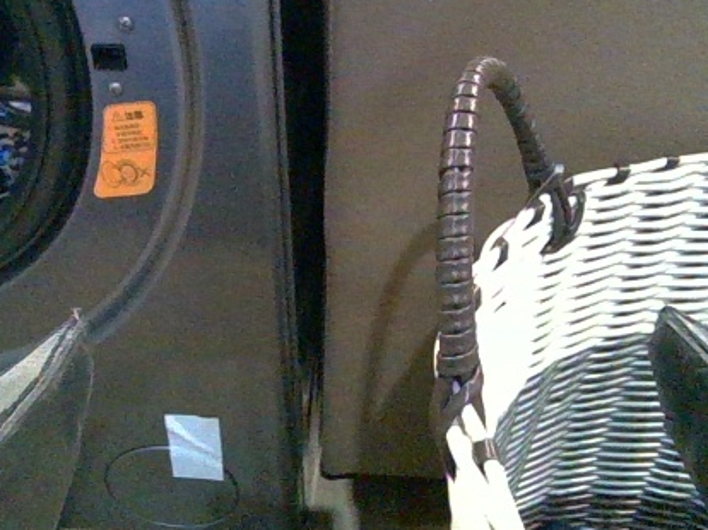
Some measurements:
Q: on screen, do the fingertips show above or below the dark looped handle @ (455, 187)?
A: Below.
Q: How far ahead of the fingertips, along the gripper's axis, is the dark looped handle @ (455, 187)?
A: About 9.8 centimetres.
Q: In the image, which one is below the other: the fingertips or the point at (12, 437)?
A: The point at (12, 437).
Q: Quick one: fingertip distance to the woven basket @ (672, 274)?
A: About 33.7 centimetres.
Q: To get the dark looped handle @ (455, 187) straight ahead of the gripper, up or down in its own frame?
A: Down.
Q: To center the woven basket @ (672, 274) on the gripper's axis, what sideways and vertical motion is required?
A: Right 19.7 centimetres, then down 16.2 centimetres.
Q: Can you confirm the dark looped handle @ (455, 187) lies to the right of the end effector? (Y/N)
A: Y.
